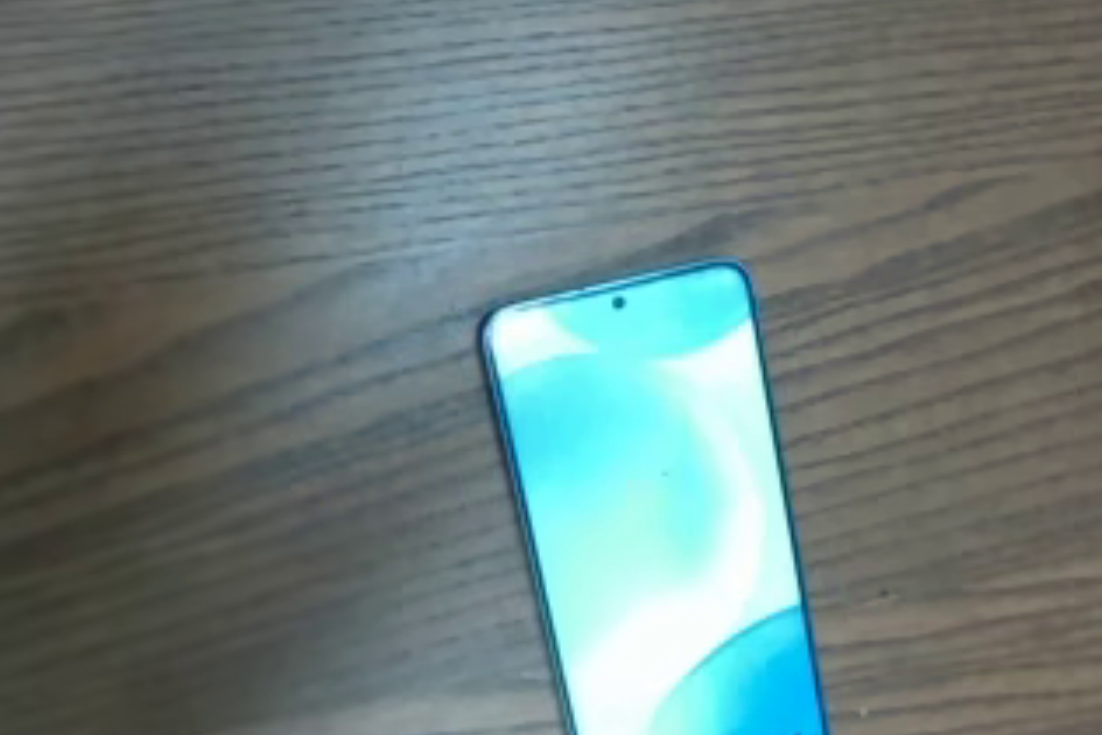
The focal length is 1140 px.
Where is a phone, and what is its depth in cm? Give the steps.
Position in the image: (627, 358)
Endpoints: (537, 579), (793, 522)
Size in the image = sqrt((793 - 537)^2 + (579 - 522)^2) = 262 px
True size ≈ 7.4 cm
Depth = focal length * true size / size in the image = 1140 * 7.4 / 262 = 32.2 cm
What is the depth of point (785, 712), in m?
0.33
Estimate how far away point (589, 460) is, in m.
0.31
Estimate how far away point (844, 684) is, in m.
0.34
